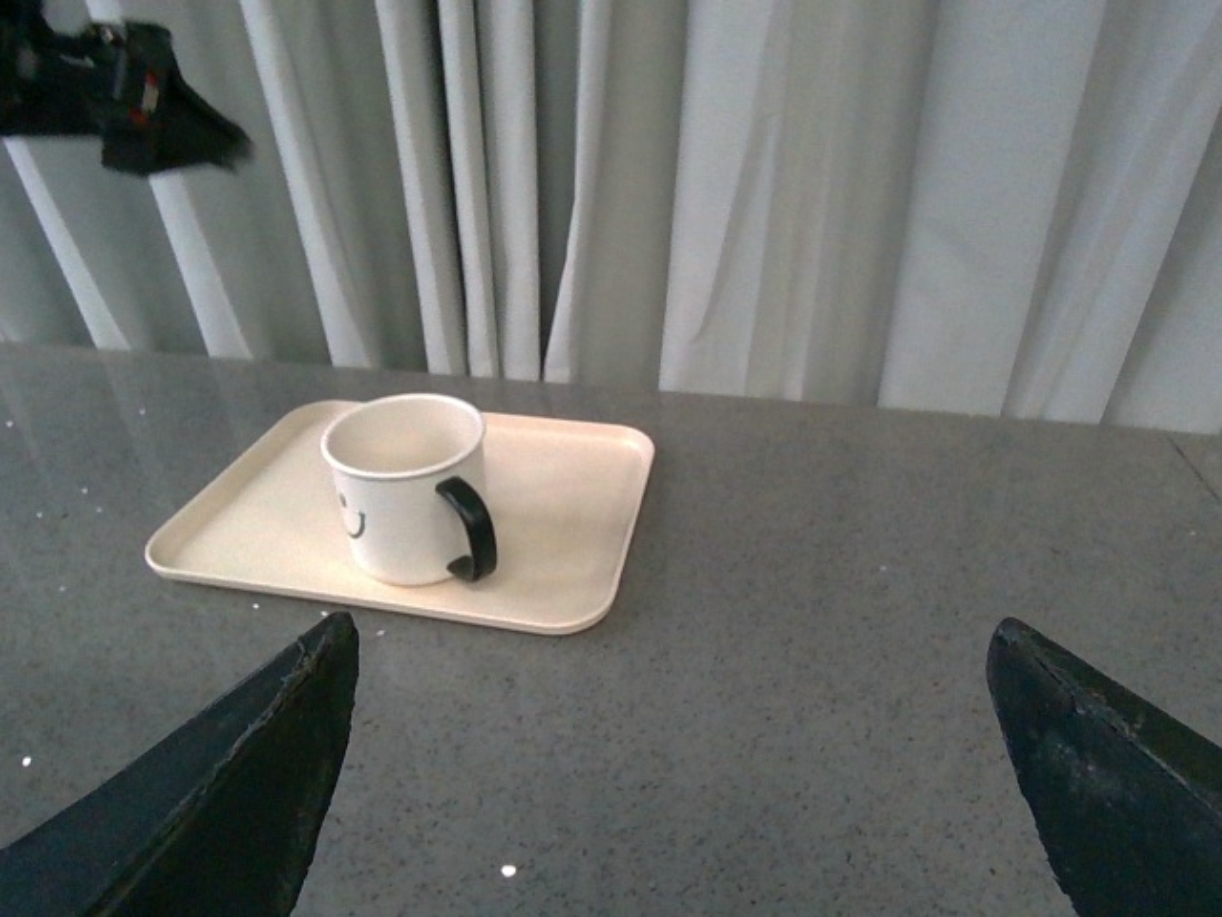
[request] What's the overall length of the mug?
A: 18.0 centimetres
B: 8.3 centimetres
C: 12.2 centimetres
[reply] C
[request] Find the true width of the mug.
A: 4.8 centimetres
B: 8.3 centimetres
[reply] B
